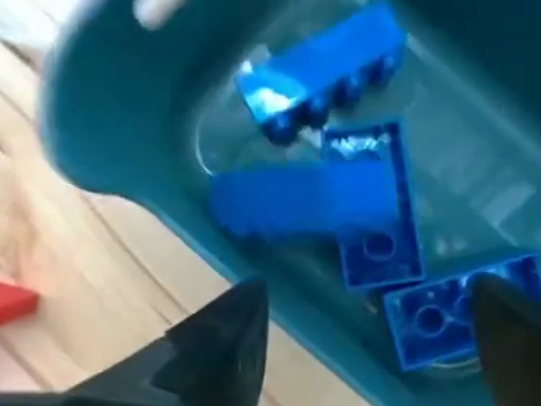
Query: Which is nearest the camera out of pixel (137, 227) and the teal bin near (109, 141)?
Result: teal bin near (109, 141)
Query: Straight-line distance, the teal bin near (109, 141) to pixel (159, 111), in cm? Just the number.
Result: 3.7
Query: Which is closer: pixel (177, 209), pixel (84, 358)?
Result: pixel (177, 209)
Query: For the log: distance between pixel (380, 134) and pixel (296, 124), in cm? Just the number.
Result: 3.4
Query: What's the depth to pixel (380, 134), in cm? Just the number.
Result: 18.9
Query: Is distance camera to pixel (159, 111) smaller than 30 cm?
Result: Yes
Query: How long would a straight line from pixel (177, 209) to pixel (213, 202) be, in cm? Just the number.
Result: 2.8
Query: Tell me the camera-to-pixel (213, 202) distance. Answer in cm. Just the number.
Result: 19.8
